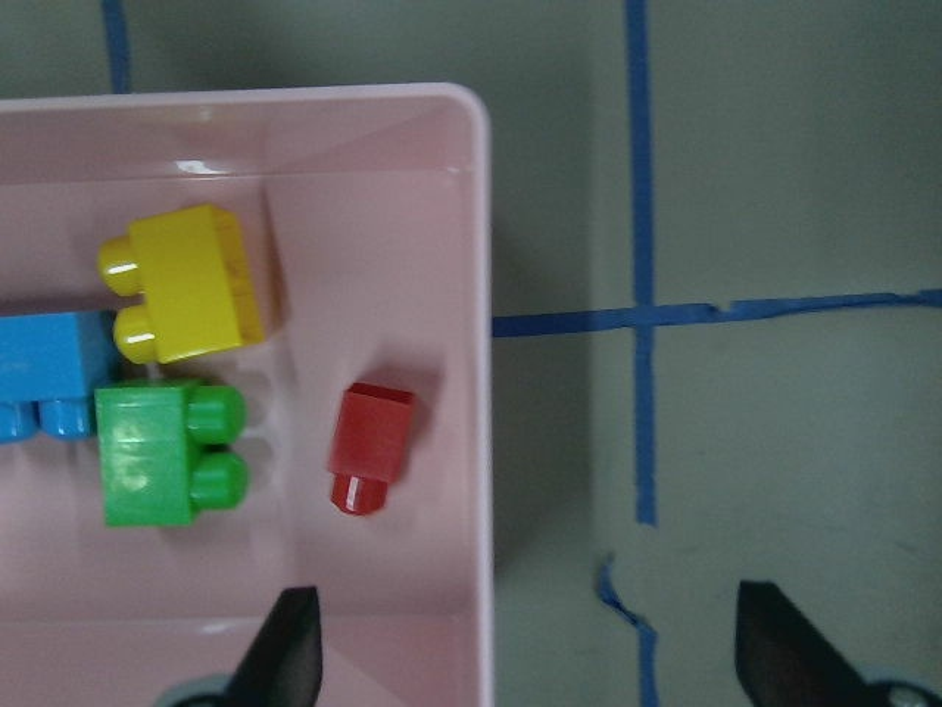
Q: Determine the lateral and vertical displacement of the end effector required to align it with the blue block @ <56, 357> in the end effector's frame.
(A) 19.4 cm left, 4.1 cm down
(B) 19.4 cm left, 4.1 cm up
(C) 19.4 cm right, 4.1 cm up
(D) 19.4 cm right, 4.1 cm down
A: B
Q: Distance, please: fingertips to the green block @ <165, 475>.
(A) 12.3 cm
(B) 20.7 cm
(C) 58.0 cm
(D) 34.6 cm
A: B
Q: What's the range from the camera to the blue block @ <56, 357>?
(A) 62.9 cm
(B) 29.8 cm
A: B
